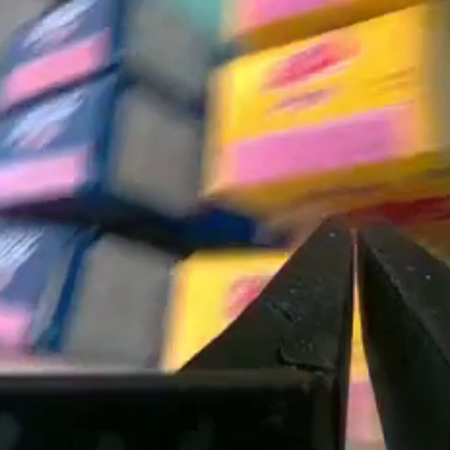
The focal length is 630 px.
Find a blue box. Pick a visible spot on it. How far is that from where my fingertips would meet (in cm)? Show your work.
Where the fingertips would meet: at (355, 244), depth ~ 11.0 cm
Blue box: at (94, 150), depth ~ 21.3 cm
Forward = object depth - fingertip depth = 21.3 - 11.0 = 10.3 cm
Right of the fingertips ~ -7.9 cm
Down from the fingertips ~ -1.4 cm
Total distance = sqrt(forward**2 + right**2 + down**2) = sqrt(10.3**2 + (-7.9)**2 + (-1.4)**2) = 13.1 cm
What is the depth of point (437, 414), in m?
0.06
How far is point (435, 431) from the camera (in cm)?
6.4
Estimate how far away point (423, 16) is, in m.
0.16
